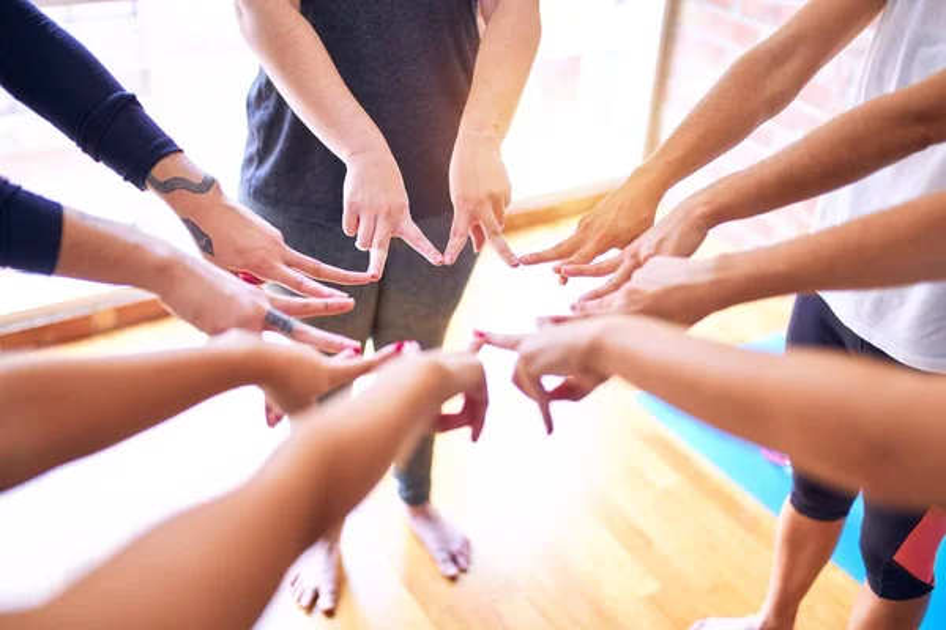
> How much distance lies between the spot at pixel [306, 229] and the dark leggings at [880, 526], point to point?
1.02 metres
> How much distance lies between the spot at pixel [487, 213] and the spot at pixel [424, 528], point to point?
0.78 metres
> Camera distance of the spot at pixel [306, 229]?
2.04 metres
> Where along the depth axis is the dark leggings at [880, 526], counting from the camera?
1.89 metres
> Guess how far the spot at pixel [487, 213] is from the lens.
2.01 metres
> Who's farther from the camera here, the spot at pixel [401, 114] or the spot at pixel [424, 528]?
The spot at pixel [424, 528]
